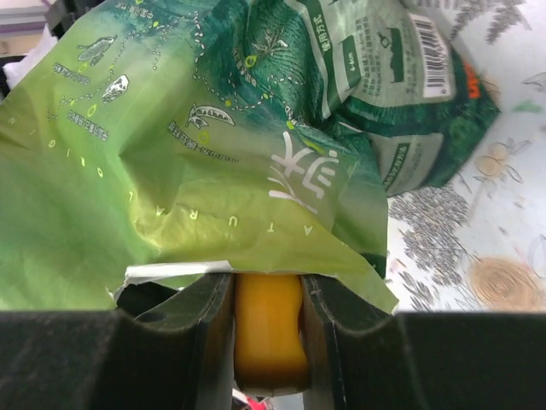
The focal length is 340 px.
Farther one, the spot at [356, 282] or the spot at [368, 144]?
The spot at [368, 144]

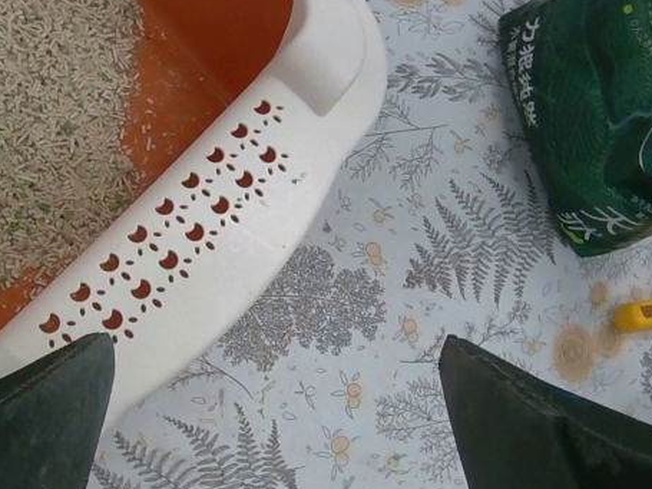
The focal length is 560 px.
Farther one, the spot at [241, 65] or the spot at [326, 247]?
The spot at [326, 247]

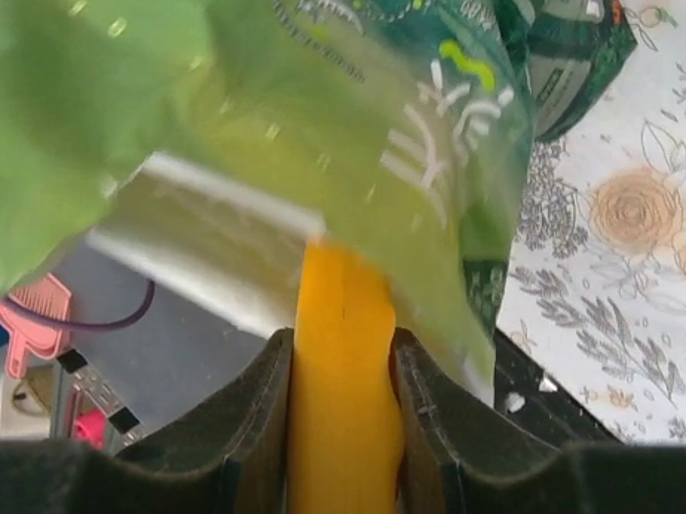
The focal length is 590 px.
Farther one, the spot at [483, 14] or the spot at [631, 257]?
The spot at [631, 257]

